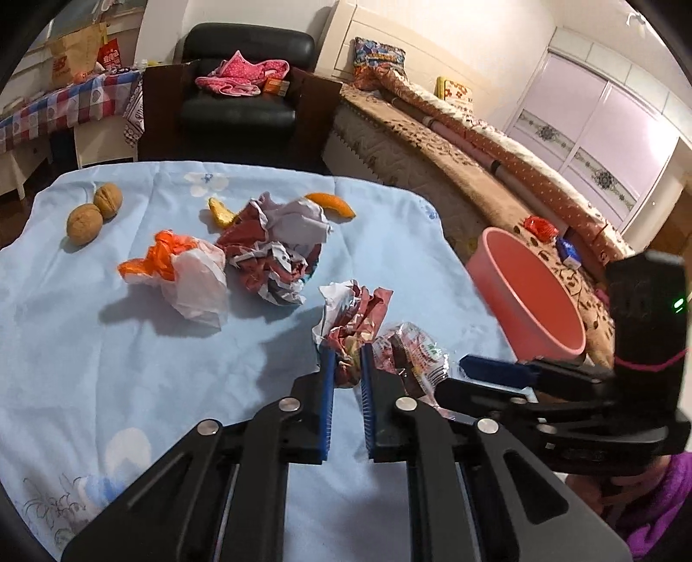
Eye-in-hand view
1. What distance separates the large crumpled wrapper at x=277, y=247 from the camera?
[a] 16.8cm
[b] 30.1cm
a
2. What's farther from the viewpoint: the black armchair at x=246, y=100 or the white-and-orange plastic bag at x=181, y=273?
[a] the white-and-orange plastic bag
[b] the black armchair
b
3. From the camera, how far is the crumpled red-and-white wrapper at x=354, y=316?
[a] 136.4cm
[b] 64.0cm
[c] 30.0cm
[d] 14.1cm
d
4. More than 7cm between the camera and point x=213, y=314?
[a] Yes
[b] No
a
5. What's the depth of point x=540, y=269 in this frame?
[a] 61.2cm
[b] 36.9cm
b
